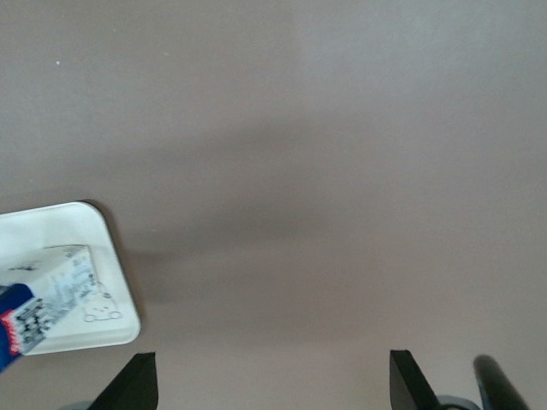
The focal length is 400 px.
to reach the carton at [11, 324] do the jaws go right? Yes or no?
No
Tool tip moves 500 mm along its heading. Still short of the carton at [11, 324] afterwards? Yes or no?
No
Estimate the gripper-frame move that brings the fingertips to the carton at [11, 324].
286 mm left, 84 mm down and 238 mm forward
